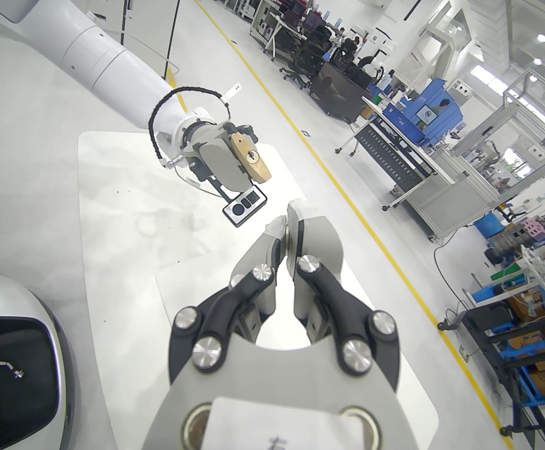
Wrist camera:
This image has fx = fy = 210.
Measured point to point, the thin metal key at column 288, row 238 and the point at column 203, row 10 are 7.149m apart.
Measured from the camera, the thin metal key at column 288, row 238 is 0.118m away.
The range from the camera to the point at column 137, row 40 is 1.676m.
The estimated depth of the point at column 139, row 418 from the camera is 0.254m.
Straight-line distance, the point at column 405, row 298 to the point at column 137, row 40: 3.385m.
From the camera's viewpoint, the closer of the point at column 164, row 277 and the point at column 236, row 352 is the point at column 236, row 352.
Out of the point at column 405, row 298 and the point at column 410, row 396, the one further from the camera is the point at column 405, row 298.
